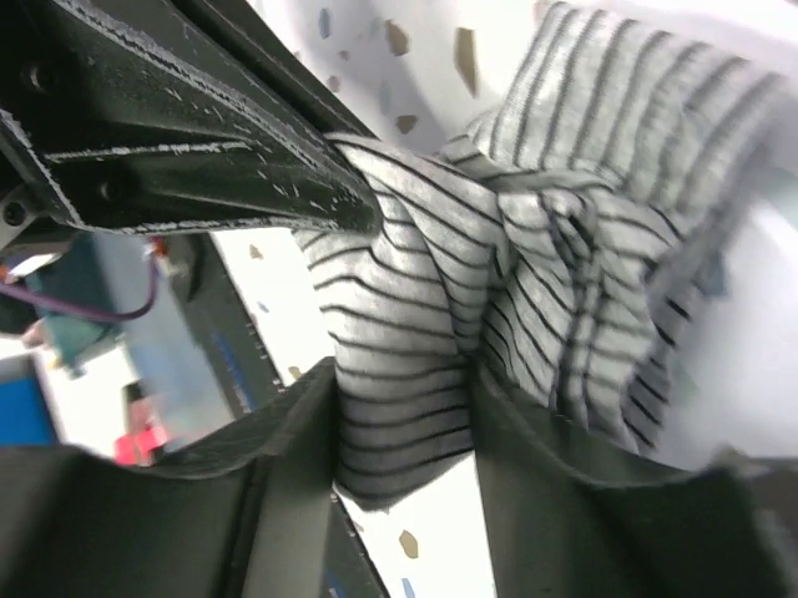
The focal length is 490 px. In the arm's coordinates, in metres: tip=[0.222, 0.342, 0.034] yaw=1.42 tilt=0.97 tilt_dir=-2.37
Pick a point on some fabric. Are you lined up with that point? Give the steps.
Fabric: at (544, 249)
Where the gripper would land if lowered vertically: (460, 343)
Offset right in the image ≈ 0.047 m
Offset up in the image ≈ 0.046 m
Image right, in the arm's axes = (cos(yaw), sin(yaw)) = (cos(1.42), sin(1.42)) = (0.150, 0.989)
Image up, in the arm's axes = (-sin(yaw), cos(yaw)) = (-0.989, 0.150)
Move = offset right × image right + offset up × image up = 0.047 × (0.150, 0.989) + 0.046 × (-0.989, 0.150) = (-0.038, 0.053) m
New position = tip + move = (0.222, 0.342) + (-0.038, 0.053) = (0.184, 0.395) m
Length of the move = √((-0.038)² + 0.053²) = 0.065 m
Lined up (within 0.02 m)? 0.065 ≥ 0.02, so no
